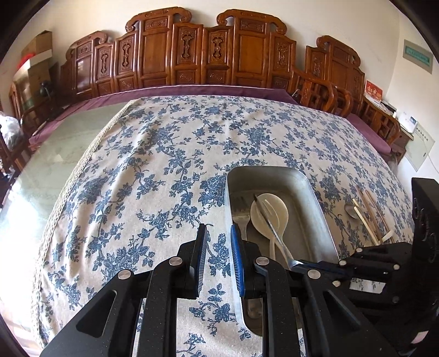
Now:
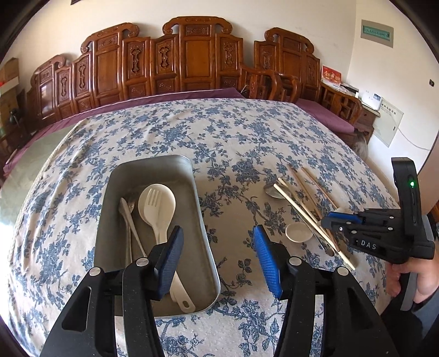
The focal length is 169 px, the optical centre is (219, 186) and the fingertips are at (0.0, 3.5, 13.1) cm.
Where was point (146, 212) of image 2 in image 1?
[261, 220]
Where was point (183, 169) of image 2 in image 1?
[293, 182]
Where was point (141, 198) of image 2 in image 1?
[254, 206]
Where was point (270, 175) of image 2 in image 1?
[347, 194]
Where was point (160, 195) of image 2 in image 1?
[278, 206]
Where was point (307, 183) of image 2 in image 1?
[370, 206]
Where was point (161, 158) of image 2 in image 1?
[276, 168]
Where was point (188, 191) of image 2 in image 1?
[292, 203]
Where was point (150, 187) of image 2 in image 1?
[263, 195]
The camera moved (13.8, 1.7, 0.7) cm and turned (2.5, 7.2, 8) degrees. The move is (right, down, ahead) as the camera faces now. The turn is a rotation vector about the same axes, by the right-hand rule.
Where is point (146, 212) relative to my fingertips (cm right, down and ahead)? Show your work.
In image 1: (261, 220)
Lens distortion: too large to triangulate
Depth by eye ≈ 20.9 cm
Right of the camera ≈ -9.7 cm
Down from the camera ≈ 3.4 cm
From the fingertips = (right, down, depth) - fingertips = (-9.7, 3.4, 20.9) - (0.0, 3.5, 13.1) = (-9.7, -0.1, 7.8) cm
Would the fingertips close on that exact spot? no
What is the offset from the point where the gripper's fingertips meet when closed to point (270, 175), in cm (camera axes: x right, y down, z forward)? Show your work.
In image 1: (347, 194)
Lens distortion: too large to triangulate
Depth by eye ≈ 30.9 cm
Right of the camera ≈ 9.7 cm
Down from the camera ≈ -2.2 cm
From the fingertips = (right, down, depth) - fingertips = (9.7, -2.2, 30.9) - (0.0, 3.5, 13.1) = (9.7, -5.7, 17.8) cm
Would the fingertips close on that exact spot? no
